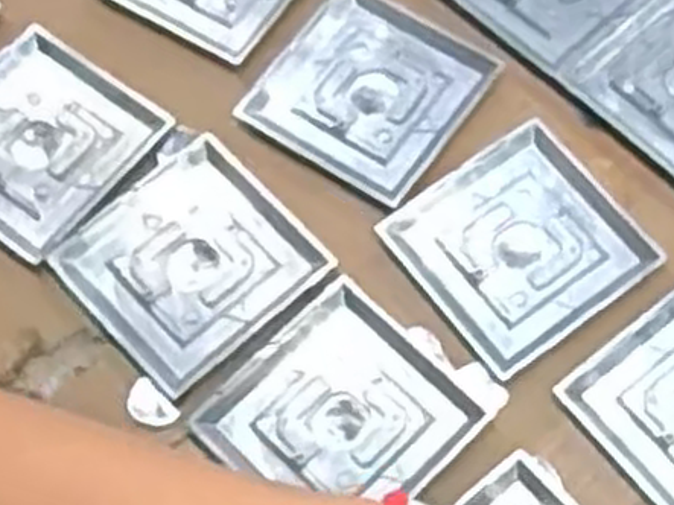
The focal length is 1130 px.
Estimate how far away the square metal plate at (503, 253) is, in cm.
48.7
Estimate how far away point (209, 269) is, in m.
0.487
